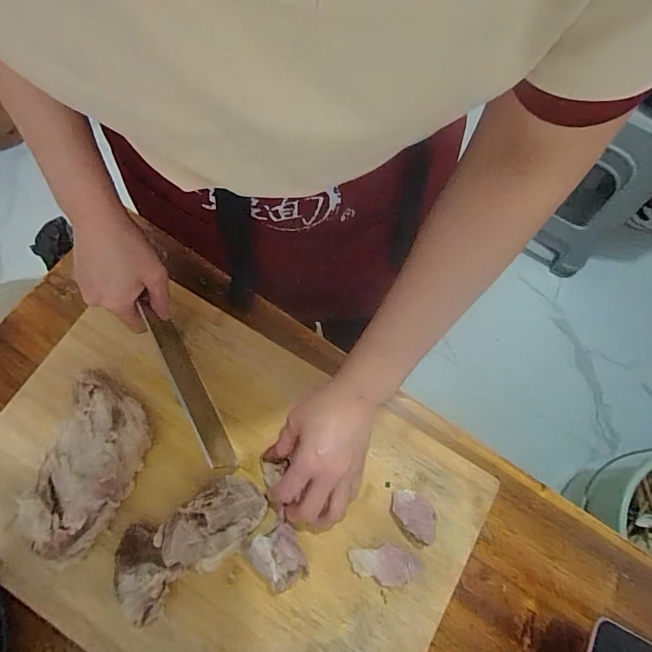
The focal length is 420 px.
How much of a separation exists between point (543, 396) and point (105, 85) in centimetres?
141.0

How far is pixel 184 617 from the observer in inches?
15.96

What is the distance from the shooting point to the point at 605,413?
4.001 feet

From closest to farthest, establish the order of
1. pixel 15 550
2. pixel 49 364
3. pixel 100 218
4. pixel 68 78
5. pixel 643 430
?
pixel 68 78 < pixel 100 218 < pixel 15 550 < pixel 49 364 < pixel 643 430

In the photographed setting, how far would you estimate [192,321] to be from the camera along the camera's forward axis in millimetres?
481

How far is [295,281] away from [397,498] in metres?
0.27

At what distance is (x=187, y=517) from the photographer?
0.39 metres

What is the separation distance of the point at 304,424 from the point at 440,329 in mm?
152

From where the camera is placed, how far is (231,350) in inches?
19.06

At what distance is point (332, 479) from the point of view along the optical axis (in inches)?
14.93

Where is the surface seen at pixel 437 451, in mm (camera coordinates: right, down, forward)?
(122, 137, 452)

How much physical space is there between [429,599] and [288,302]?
0.35 m

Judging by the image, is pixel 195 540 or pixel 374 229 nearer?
pixel 195 540

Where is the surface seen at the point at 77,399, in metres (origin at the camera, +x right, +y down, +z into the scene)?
(-0.257, 0.076, 0.429)

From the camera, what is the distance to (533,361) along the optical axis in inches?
53.82

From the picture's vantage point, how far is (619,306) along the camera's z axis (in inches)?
59.28

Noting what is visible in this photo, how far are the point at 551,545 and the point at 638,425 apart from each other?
99.2 cm

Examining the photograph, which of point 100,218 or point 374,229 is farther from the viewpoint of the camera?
point 374,229

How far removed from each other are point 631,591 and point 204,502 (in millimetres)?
435

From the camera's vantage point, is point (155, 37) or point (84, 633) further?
point (84, 633)

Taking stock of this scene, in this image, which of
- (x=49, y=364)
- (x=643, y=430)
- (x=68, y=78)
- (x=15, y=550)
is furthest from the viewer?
(x=643, y=430)

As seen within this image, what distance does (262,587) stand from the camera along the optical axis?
16.37 inches

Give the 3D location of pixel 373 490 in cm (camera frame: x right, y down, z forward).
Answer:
(5.0, 17.3, 43.6)
